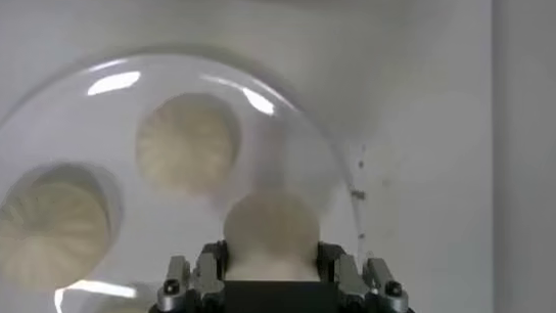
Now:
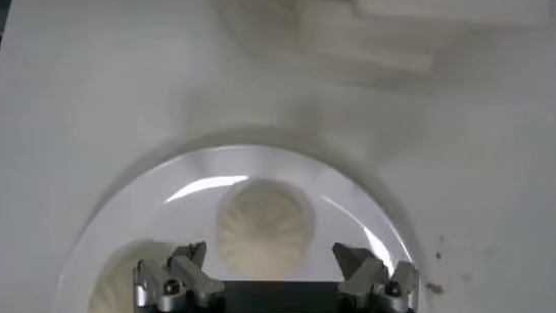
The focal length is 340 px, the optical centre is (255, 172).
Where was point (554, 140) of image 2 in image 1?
[452, 61]
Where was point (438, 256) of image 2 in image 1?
[361, 165]
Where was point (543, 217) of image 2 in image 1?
[445, 129]
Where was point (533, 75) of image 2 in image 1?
[433, 2]
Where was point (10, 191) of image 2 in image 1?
out of view
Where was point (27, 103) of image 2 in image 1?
out of view
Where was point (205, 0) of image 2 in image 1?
out of view
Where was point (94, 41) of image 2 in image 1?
out of view
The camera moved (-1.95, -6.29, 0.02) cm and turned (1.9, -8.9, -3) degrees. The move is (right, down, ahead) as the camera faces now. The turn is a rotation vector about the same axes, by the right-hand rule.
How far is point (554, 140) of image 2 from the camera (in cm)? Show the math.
Same point in image 1: (452, 61)
Lens distortion: small
Without the rotation = (452, 61) rotated by (-1.9, 8.9, 3) degrees = (534, 74)
Parallax in y = 74 - 140 = -66 px
Pixels from centre = 74 - 172 = -98 px
Depth = (focal length · move down - pixels from centre · move ahead) / parallax = (340 · (-6.29) - (-98) · 0.02) / (-66) = (-2138.6 - (-1.96)) / (-66) = -2136.64 / (-66) = 32.4 cm
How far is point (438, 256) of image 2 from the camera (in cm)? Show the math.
Same point in image 1: (361, 165)
Lens distortion: small
Without the rotation = (361, 165) rotated by (-1.9, 8.9, 3) degrees = (422, 184)
Parallax in y = 184 - 256 = -72 px
Pixels from centre = 184 - 172 = 12 px
Depth = (focal length · move down - pixels from centre · move ahead) / parallax = (340 · (-6.29) - 12 · 0.02) / (-72) = (-2138.6 - 0.24) / (-72) = -2138.84 / (-72) = 29.7 cm
